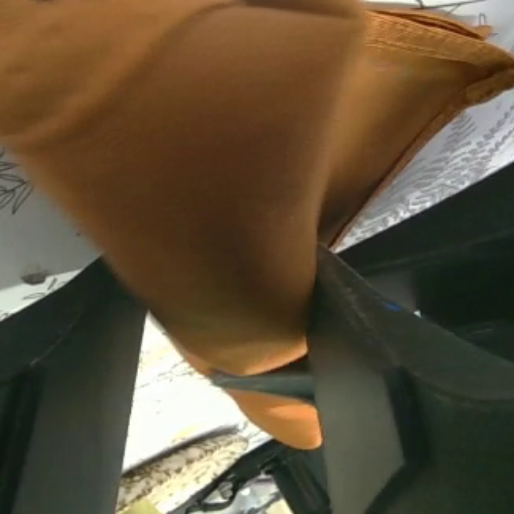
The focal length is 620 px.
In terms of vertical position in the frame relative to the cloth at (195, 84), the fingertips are further down.
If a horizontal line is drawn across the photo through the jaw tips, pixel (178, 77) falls above it.
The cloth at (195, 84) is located 7.4 centimetres from the end effector's fingertips.
